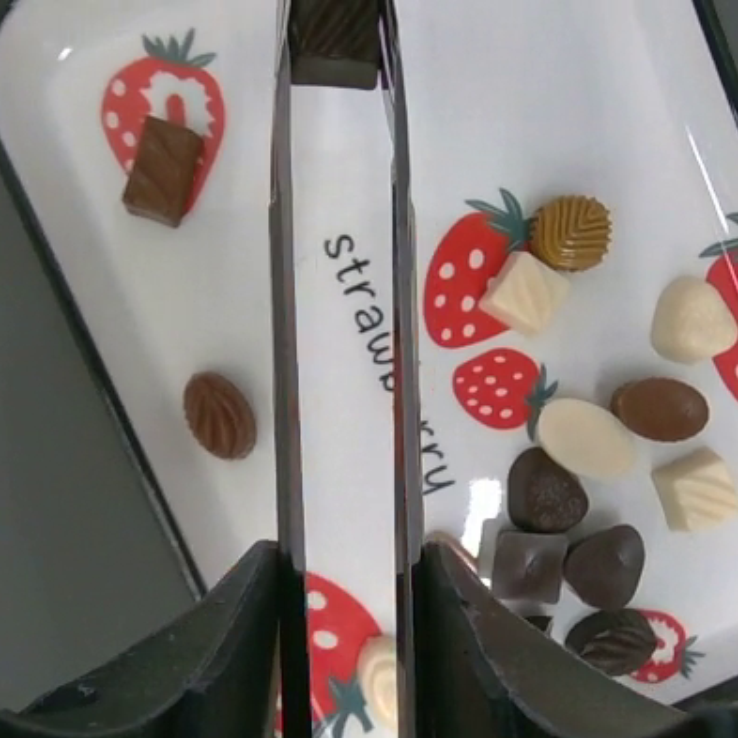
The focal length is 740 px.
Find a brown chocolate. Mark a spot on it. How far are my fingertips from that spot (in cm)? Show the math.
Where the fingertips would meet: pixel (355, 557), depth ≈ 14.9 cm
Brown chocolate: pixel (158, 188), depth ≈ 27.2 cm
Forward = object depth - fingertip depth = 27.2 - 14.9 = 12.3 cm
Right of the fingertips ≈ -7.6 cm
Down from the fingertips ≈ -12.0 cm
Total distance = √(forward² + right² + down²) = √(12.3² + (-7.6)² + (-12.0)²) = 18.8 cm
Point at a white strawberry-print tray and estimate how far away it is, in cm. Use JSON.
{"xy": [613, 111], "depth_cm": 28.2}
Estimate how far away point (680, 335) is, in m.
0.285
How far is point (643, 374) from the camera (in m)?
0.293
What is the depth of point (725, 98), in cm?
28.0
